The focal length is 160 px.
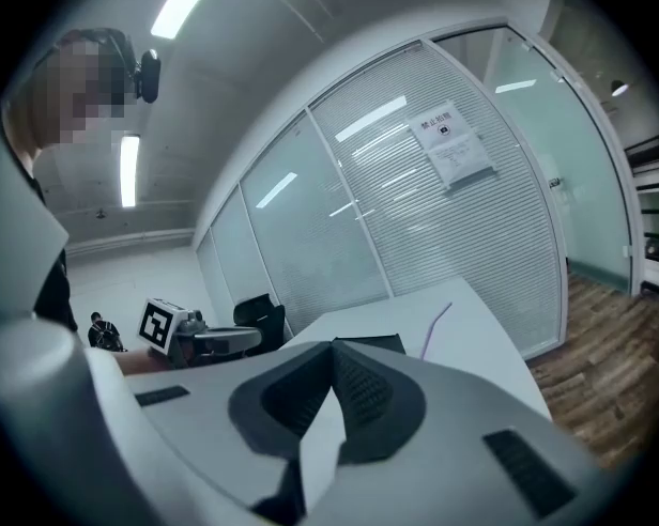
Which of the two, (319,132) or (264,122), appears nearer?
(319,132)

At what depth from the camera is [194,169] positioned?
7.070 feet

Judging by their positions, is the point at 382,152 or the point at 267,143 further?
the point at 267,143

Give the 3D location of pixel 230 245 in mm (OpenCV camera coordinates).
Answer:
(-1302, -231, 1927)

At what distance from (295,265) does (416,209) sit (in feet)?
3.35

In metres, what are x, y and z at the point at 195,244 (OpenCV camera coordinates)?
(-2.758, -0.380, 2.751)

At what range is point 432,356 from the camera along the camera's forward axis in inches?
14.41

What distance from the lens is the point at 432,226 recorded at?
81.7 centimetres

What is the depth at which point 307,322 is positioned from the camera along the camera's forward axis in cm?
144.8

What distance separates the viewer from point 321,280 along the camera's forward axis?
1275mm

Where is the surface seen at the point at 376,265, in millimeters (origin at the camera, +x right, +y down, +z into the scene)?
(305, 18, 1034)

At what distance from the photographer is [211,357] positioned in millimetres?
191

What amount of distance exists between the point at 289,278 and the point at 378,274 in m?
0.81

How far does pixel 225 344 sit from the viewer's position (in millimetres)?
201

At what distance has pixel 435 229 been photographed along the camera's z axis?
2.662 feet

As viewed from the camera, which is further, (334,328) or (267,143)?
(267,143)

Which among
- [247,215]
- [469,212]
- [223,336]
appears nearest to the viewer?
[223,336]

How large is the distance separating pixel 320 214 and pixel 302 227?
199 mm

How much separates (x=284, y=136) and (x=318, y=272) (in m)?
1.27

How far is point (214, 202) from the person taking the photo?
201.6 cm

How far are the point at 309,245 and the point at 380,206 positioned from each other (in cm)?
60.9

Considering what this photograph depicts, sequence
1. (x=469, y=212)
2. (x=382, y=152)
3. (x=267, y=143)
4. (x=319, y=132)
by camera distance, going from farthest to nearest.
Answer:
(x=267, y=143) → (x=319, y=132) → (x=382, y=152) → (x=469, y=212)

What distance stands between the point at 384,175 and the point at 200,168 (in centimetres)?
320.8
